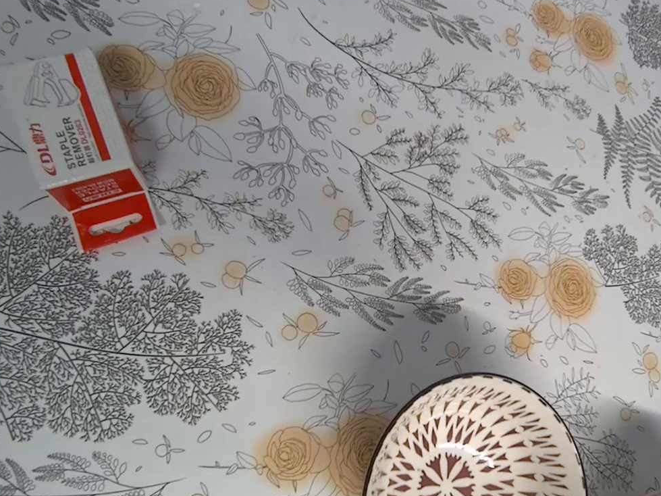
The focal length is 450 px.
Q1. Could you check which is nearer to the camera, the surface at 475,126 or the surface at 198,287?
A1. The surface at 198,287 is the nearer one.

Q2. Could you check which is nearer to the camera, the surface at 618,311 or the surface at 468,489?
A2. The surface at 468,489 is the nearer one.

Q3. Not the pixel distance, the real one: how far is the surface at 619,484 from the surface at 390,411? [centimetres]
A3. Roughly 16.4 centimetres in a straight line.

Q4. Compute the norm of the vector from the surface at 198,287 to the surface at 468,489. [centimetres]
A4. Close to 18.2 centimetres.

